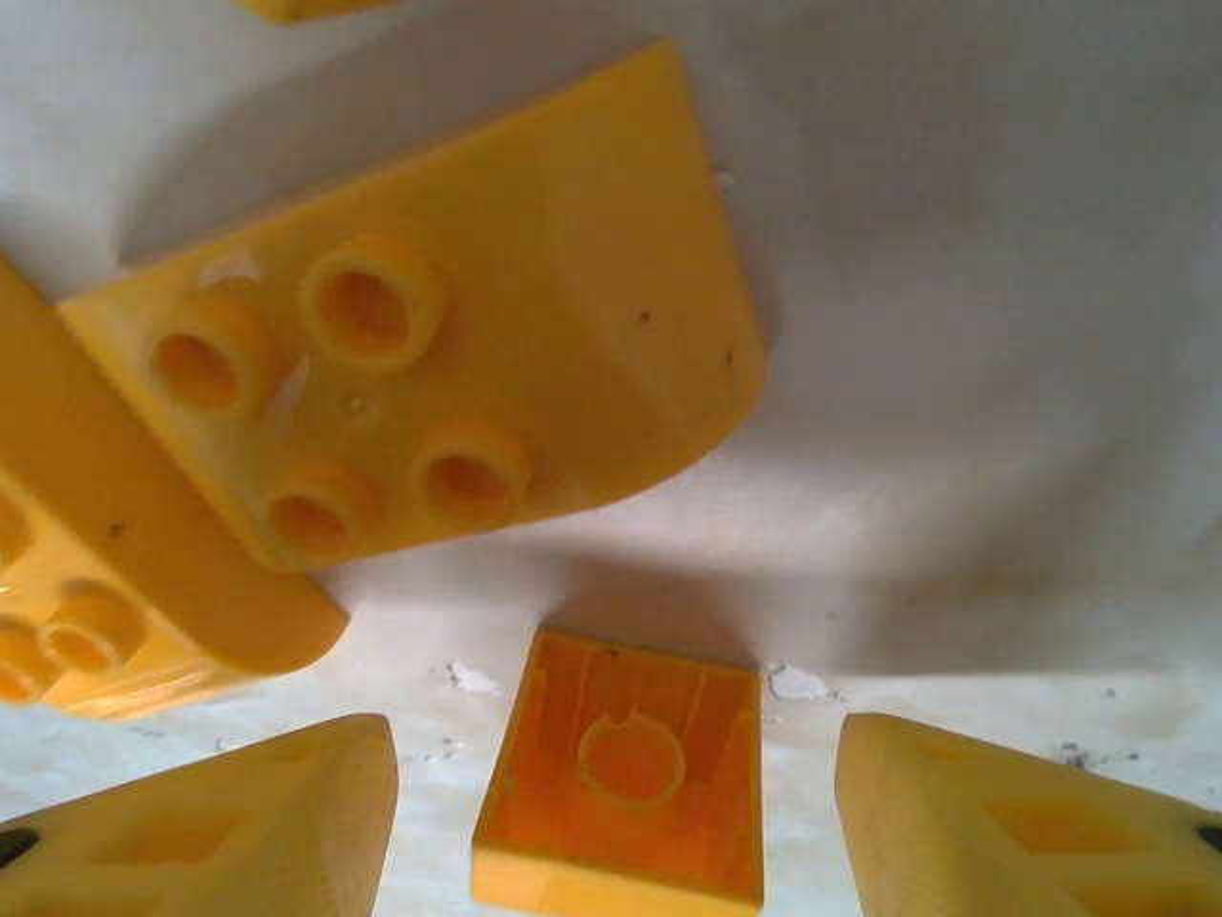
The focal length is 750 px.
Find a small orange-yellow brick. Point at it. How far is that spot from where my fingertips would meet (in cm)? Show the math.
Where the fingertips would meet: at (616, 750), depth ≈ 9.3 cm
Small orange-yellow brick: at (621, 803), depth ≈ 8.8 cm
Ahead = object depth − fingertip depth = 8.8 − 9.3 = -0.5 cm
Right of the fingertips ≈ 0.1 cm
Down from the fingertips ≈ 0.4 cm
Total distance = √(ahead² + right² + down²) = √((-0.5)² + 0.1² + 0.4²) = 0.6 cm
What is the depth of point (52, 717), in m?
0.138
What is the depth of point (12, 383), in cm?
7.8
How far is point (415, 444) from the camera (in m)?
0.064
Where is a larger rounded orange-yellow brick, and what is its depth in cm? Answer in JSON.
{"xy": [440, 363], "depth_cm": 5.9}
